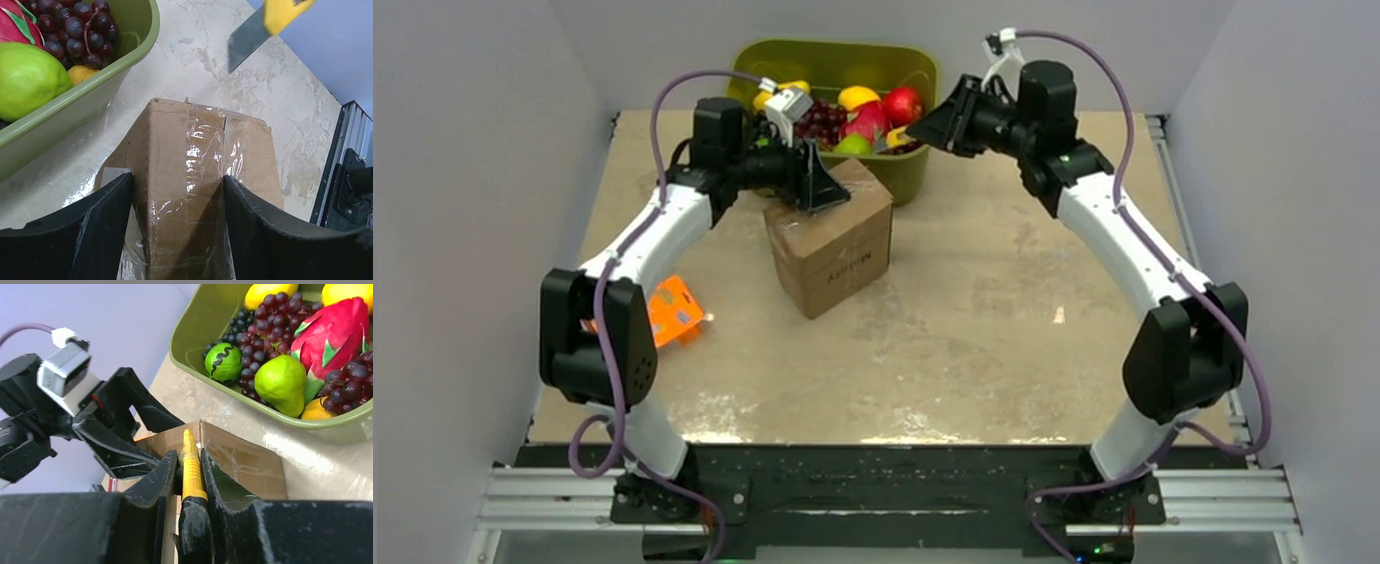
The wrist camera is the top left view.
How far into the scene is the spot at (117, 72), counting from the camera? 19.2 cm or so.
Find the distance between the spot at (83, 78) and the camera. Close to 26.9 cm.
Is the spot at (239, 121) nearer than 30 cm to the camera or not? yep
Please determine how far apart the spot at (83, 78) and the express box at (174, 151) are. approx 20.0 cm
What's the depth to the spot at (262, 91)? I'd estimate 53.3 cm.
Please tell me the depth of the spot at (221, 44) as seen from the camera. The spot at (221, 44) sits about 51.9 cm away.
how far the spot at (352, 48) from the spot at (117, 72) Roughly 69.3 cm in a straight line.
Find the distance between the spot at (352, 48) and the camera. About 61.8 cm.
